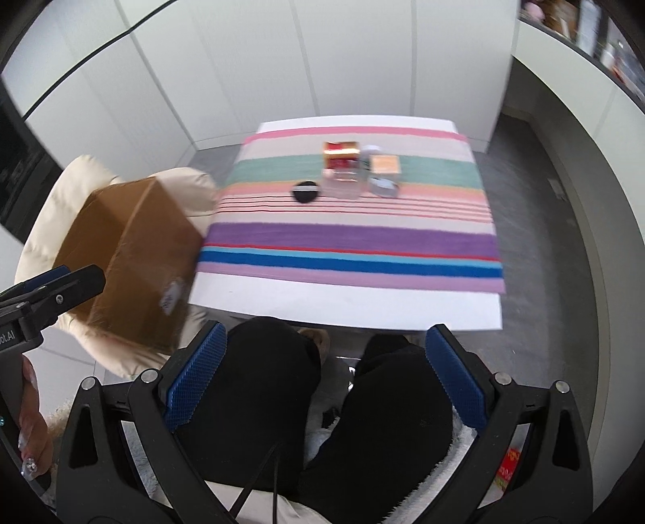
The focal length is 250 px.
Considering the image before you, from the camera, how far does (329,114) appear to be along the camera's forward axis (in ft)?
3.624

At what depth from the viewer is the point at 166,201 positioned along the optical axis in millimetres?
371

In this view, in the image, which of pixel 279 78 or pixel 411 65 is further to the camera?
pixel 279 78

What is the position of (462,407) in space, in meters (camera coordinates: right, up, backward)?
(0.051, -0.056, -0.068)

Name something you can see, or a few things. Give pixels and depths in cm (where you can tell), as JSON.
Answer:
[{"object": "peach-topped square box", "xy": [385, 165], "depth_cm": 42.8}, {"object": "round black puff", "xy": [306, 191], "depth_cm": 46.9}, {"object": "small silvery jar", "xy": [383, 186], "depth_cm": 42.7}, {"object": "clear container", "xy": [343, 184]}]

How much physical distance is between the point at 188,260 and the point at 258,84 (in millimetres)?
1004

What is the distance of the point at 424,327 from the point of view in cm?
33.4

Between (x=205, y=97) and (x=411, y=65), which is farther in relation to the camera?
(x=205, y=97)

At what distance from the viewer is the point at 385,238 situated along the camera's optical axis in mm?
410

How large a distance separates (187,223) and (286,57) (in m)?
0.912

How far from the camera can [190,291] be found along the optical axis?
0.454m

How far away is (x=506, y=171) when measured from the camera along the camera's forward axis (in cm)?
98.1

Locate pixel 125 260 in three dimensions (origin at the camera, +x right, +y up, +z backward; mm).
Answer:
(-302, -8, -290)

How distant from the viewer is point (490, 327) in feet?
1.018

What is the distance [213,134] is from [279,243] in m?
1.298

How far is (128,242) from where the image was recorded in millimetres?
293

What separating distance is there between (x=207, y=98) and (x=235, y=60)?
322 mm

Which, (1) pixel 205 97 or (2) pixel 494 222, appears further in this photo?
(1) pixel 205 97
